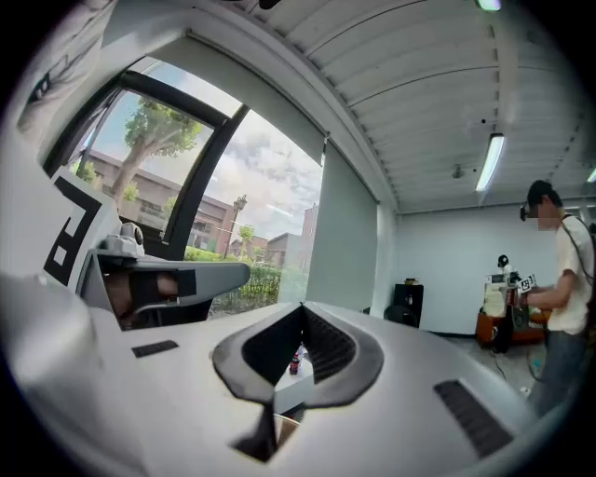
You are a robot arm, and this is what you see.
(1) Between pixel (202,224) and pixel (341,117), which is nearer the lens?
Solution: Pretty sure it's pixel (202,224).
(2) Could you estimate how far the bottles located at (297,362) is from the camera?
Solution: The depth is 0.71 m.
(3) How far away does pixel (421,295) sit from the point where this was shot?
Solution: That's 2.04 m.
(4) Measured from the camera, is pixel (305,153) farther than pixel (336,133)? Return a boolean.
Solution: false
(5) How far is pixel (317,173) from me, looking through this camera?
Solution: 1.25 m or so.
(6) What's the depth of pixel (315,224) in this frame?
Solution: Estimated at 1.16 m.
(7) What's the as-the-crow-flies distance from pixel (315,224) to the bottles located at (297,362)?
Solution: Around 1.02 m.
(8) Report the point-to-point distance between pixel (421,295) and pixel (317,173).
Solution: roughly 2.82 m
